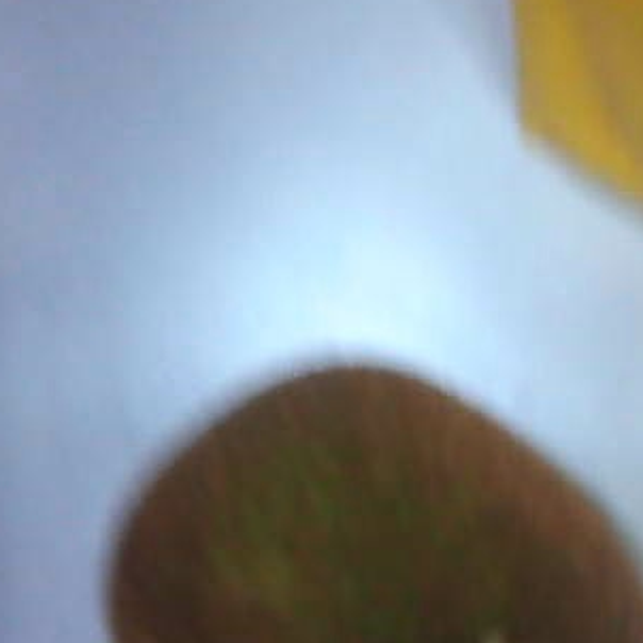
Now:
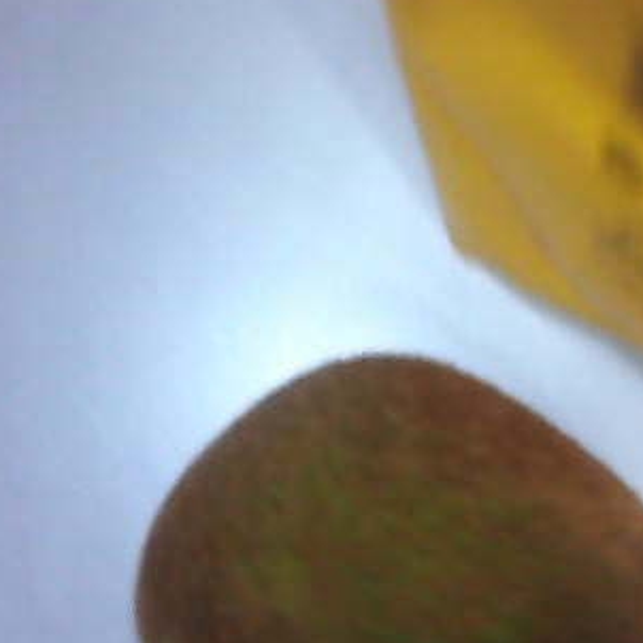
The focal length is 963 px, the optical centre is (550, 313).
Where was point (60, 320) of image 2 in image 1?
[154, 171]
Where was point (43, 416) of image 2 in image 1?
[137, 256]
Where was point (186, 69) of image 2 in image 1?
out of view
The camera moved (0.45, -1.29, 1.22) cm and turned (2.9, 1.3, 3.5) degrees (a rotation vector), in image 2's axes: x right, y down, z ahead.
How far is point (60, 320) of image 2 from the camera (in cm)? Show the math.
Match in image 1: (154, 171)
Lens distortion: small
Without the rotation = (154, 171) rotated by (-2.9, -1.3, -3.5) degrees = (124, 244)
Shift in y = 244 - 320 = -76 px
Pixels from centre = 244 - 313 = -69 px
Depth = (focal length · move down - pixels from centre · move ahead) / shift = (963 · (-1.29) - (-69) · 1.22) / (-76) = (-1242.27 - (-84.18)) / (-76) = -1158.09 / (-76) = 15.2 cm
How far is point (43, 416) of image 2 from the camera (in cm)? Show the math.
Match in image 1: (137, 256)
Lens distortion: small
Without the rotation = (137, 256) rotated by (-2.9, -1.3, -3.5) degrees = (110, 331)
Shift in y = 331 - 416 = -85 px
Pixels from centre = 331 - 313 = 18 px
Depth = (focal length · move down - pixels from centre · move ahead) / shift = (963 · (-1.29) - 18 · 1.22) / (-85) = (-1242.27 - 21.96) / (-85) = -1264.23 / (-85) = 14.9 cm
